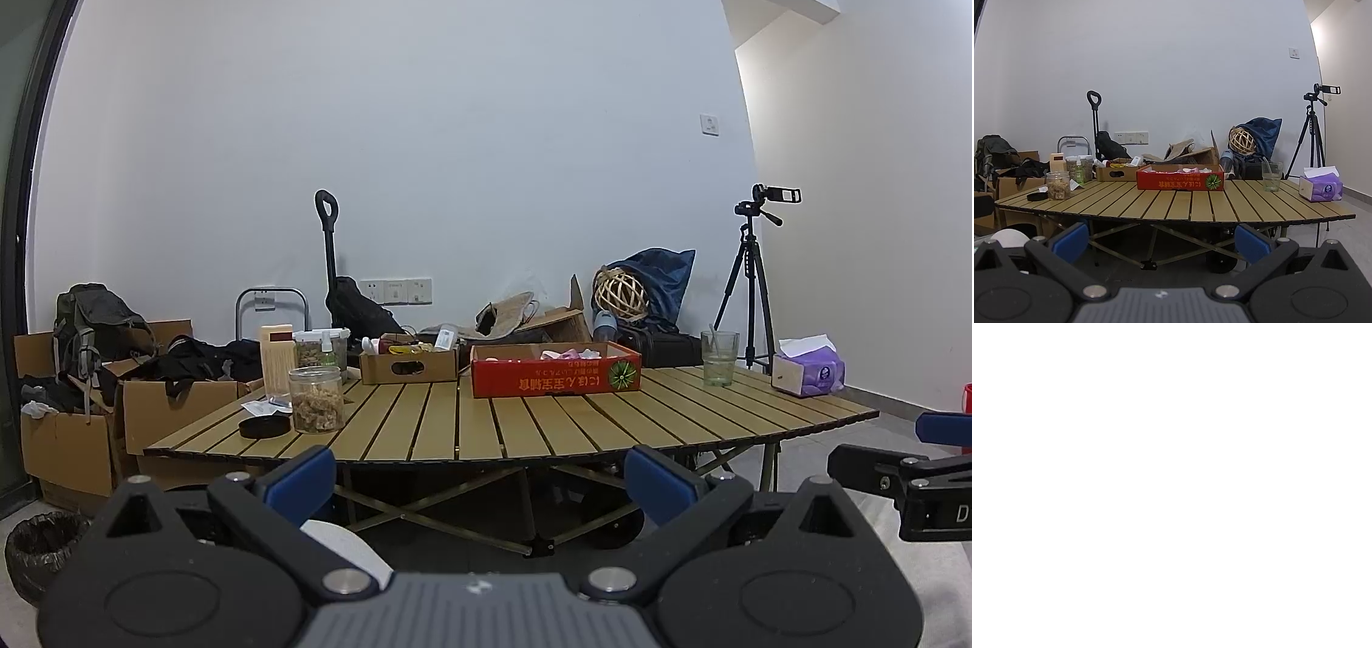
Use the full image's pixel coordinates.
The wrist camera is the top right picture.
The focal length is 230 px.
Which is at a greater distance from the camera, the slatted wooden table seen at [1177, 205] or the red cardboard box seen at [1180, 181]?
The red cardboard box.
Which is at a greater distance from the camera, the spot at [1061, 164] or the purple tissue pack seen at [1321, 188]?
The spot at [1061, 164].
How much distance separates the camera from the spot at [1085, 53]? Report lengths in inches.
About 62.4 in.
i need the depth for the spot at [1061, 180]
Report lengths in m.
About 0.692 m.
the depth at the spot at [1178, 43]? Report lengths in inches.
About 60.1 in.
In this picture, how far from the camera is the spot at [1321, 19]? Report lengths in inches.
About 90.8 in.
